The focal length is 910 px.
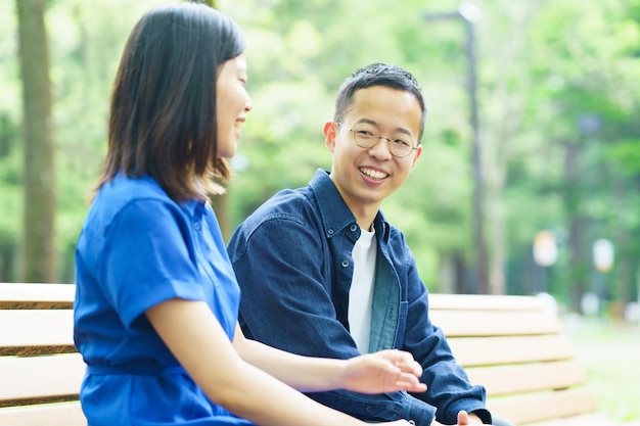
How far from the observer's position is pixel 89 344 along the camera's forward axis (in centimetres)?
204

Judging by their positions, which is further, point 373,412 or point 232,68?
point 373,412

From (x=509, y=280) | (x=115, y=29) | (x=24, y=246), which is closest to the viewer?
(x=24, y=246)

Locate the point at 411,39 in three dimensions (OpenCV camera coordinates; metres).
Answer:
(2.28, -4.33, 22.72)

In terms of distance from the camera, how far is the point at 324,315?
2.78 meters

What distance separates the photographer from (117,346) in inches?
77.4

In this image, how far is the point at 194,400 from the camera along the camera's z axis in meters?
2.03

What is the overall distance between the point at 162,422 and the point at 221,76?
2.58 ft

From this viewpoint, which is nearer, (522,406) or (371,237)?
(371,237)

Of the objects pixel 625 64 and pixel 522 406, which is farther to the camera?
pixel 625 64

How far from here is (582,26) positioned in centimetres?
2059

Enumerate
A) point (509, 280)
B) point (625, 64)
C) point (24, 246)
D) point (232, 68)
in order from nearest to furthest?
point (232, 68) < point (24, 246) < point (625, 64) < point (509, 280)

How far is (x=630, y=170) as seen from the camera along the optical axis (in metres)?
27.1

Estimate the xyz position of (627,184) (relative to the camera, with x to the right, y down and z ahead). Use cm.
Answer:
(1111, -103, 3297)

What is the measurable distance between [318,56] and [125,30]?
6432mm

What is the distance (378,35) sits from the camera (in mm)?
20703

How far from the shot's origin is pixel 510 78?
22672 millimetres

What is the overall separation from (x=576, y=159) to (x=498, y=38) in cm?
1155

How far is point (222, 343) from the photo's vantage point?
190cm

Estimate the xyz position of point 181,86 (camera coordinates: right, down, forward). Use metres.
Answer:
(-0.30, -0.28, 2.00)

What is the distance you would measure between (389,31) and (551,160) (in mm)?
12196

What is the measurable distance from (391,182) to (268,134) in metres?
12.5

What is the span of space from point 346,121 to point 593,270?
3749cm
